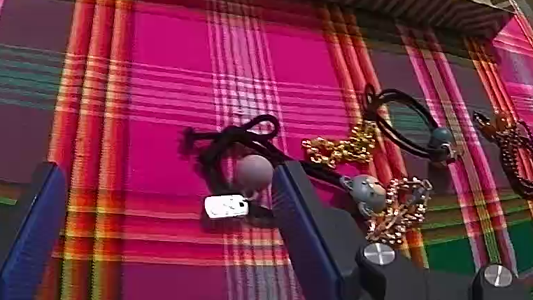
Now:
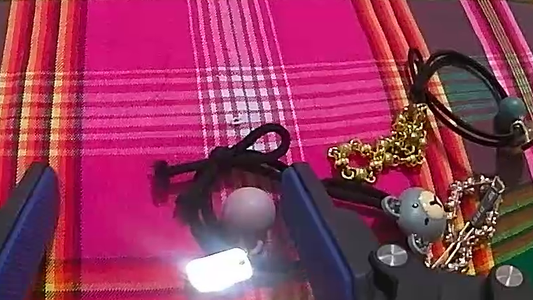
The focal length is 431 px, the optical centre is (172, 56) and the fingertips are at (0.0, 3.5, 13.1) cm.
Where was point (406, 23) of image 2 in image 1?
[366, 66]
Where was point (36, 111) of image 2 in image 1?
[95, 84]
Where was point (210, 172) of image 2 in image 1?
[222, 142]
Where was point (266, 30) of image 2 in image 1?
[264, 55]
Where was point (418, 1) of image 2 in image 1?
[377, 52]
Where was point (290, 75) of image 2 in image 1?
[279, 88]
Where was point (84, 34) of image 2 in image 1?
[133, 36]
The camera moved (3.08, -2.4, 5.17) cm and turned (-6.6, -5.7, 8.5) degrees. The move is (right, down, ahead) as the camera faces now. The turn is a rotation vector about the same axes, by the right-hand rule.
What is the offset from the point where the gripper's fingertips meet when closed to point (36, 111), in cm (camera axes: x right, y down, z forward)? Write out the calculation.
Same point in image 1: (95, 84)
Lens distortion: small
Without the rotation = (95, 84) rotated by (6.6, 5.7, -8.5) degrees = (140, 42)
Shift in x = 140 - 36 = 104 px
Pixels from centre = 140 - 172 = -32 px
Depth = (focal length * move right - pixels from centre * move ahead) / shift = (431 * 3.08 - (-32) * 5.17) / 104 = (1327.48 - (-165.44)) / 104 = 1492.92 / 104 = 14.4 cm
Right of the camera ≈ -4.7 cm
Down from the camera ≈ 1.9 cm
Offset = (right, down, depth) - fingertips = (-4.7, 1.9, 14.4) - (0.0, 3.5, 13.1) = (-4.7, -1.6, 1.3) cm
Would closing now pinch that exact spot? no
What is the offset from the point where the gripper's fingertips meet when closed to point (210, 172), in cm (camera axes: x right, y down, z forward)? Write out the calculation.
Same point in image 1: (222, 142)
Lens distortion: small
Without the rotation = (222, 142) rotated by (6.6, 5.7, -8.5) degrees = (274, 81)
Shift in y = 81 - 172 = -91 px
Pixels from centre = 81 - 56 = 25 px
Depth = (focal length * move down - pixels from centre * move ahead) / shift = (431 * (-2.4) - 25 * 5.17) / (-91) = (-1034.4 - 129.25) / (-91) = -1163.65 / (-91) = 12.8 cm
Right of the camera = (x - centre x) * depth / focal length = (210 - 172) * 12.8 / 431 = 1.1 cm
Down from the camera = (y - centre y) * depth / focal length = (172 - 56) * 12.8 / 431 = 3.4 cm
Offset = (right, down, depth) - fingertips = (1.1, 3.4, 12.8) - (0.0, 3.5, 13.1) = (1.1, -0.1, -0.3) cm
Would closing now pinch that exact spot? yes
